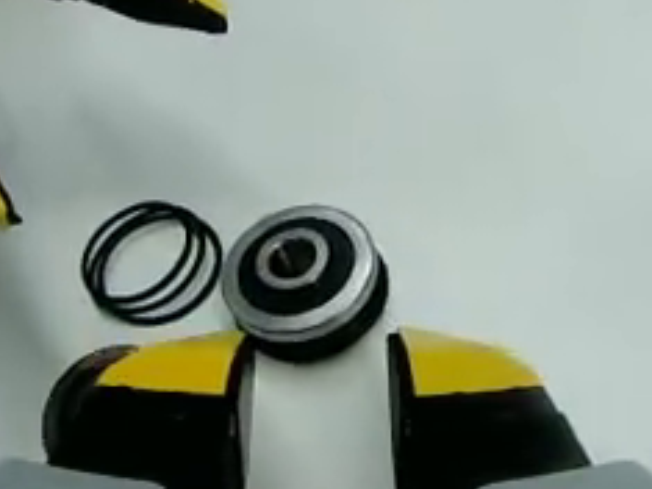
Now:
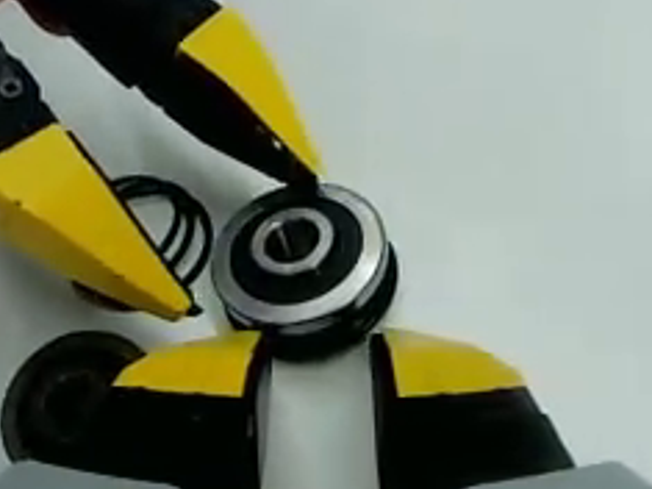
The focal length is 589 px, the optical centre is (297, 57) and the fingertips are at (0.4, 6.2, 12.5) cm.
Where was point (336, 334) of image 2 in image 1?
[331, 341]
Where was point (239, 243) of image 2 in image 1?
[246, 261]
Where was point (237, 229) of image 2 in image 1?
[243, 248]
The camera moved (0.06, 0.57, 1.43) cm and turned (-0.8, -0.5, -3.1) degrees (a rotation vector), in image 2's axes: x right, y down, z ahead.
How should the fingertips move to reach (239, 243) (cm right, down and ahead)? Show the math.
Same point in image 1: (246, 261)
Lens distortion: small
Without the rotation = (246, 261) rotated by (0.8, 0.5, 3.1) degrees = (241, 249)
Parallax in y = 249 - 243 = 6 px, too small to triangulate
Estimated depth ≈ 13.5 cm
Right of the camera ≈ -1.4 cm
Down from the camera ≈ 4.4 cm
Offset = (right, down, depth) - fingertips = (-1.4, 4.4, 13.5) - (0.4, 6.2, 12.5) = (-1.8, -1.8, 1.0) cm
Would the fingertips close on that exact spot? maybe
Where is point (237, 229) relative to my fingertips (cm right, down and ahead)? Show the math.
Same point in image 1: (243, 248)
Lens distortion: small
Without the rotation = (243, 248) rotated by (0.8, 0.5, 3.1) degrees = (238, 236)
Parallax in y = 236 - 229 = 7 px, too small to triangulate
Estimated depth ≈ 13.9 cm
Right of the camera ≈ -1.5 cm
Down from the camera ≈ 4.2 cm
Offset = (right, down, depth) - fingertips = (-1.5, 4.2, 13.9) - (0.4, 6.2, 12.5) = (-1.9, -2.0, 1.4) cm
Would the fingertips close on that exact spot? no
